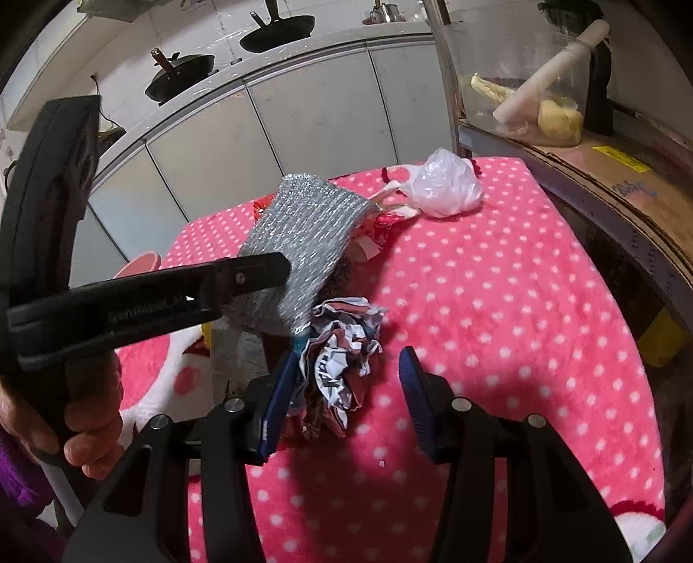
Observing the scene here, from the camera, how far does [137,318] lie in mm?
67

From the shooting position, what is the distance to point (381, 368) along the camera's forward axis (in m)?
0.15

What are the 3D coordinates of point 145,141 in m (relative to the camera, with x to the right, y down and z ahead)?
(-0.674, -0.478, 0.601)

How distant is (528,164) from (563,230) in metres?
0.14

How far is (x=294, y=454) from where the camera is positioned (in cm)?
12.4

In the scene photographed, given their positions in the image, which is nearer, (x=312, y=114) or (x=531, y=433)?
(x=531, y=433)

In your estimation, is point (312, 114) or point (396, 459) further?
point (312, 114)

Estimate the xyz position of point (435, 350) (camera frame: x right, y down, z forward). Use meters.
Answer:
(0.052, 0.039, 0.149)

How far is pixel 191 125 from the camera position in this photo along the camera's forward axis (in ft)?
2.05

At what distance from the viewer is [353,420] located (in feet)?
0.43

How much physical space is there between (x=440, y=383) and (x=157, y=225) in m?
1.08

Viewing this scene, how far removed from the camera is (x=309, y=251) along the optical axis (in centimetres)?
15.0

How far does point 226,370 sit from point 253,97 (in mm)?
816

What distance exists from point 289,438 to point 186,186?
0.92 m

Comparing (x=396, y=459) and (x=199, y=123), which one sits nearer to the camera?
(x=396, y=459)

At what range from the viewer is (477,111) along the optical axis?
1.075ft

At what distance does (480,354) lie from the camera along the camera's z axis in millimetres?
137
